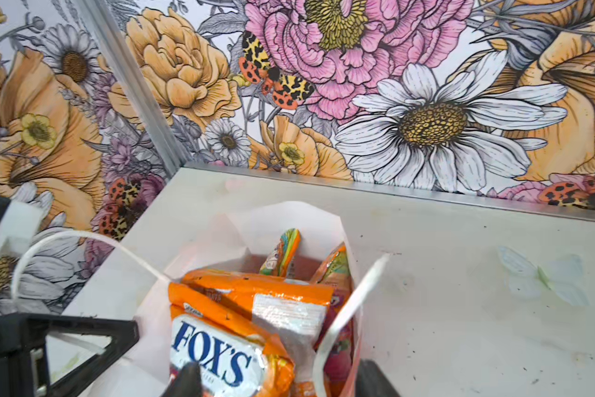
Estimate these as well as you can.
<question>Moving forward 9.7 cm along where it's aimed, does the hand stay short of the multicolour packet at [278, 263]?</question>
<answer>Yes</answer>
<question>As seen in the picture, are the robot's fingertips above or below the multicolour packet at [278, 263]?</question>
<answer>Below</answer>
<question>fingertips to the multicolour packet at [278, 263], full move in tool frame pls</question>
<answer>Right 0.4 cm, down 9.2 cm and forward 17.2 cm</answer>
